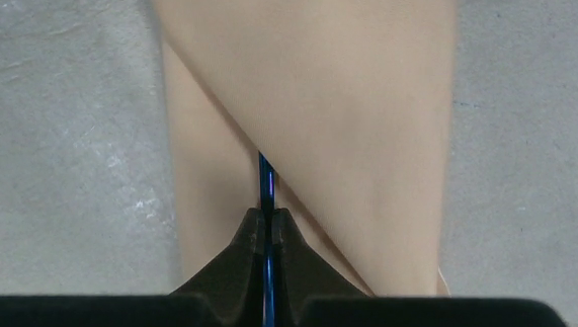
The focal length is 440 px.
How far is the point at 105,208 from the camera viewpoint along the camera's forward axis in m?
0.162

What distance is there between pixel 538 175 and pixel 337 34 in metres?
0.116

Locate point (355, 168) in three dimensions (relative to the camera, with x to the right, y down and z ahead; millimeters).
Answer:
(20, 2, 135)

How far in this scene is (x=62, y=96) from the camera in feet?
0.477

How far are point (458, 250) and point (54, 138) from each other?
0.168 m

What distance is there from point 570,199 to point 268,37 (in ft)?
0.503

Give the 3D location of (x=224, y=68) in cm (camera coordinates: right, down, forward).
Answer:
(-1.8, -2.7, 12.4)

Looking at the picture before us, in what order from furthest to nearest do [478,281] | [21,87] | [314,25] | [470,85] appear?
[478,281], [470,85], [21,87], [314,25]

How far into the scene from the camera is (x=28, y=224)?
16.0 cm

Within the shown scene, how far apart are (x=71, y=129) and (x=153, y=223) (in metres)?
0.046

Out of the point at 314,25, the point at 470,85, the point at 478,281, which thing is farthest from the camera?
the point at 478,281

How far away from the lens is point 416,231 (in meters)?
0.147

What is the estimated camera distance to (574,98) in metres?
0.174

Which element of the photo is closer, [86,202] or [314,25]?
[314,25]

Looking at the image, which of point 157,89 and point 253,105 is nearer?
point 253,105

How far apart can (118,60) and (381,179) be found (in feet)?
0.308

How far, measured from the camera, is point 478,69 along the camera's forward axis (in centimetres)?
16.3

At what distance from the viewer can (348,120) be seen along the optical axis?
0.429ft

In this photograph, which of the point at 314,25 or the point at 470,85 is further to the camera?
the point at 470,85

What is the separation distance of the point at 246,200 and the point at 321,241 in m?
0.029

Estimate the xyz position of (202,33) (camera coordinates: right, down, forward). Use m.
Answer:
(-0.024, -0.036, 0.122)

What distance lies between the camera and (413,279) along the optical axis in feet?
0.494

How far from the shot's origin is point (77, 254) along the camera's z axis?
167 mm
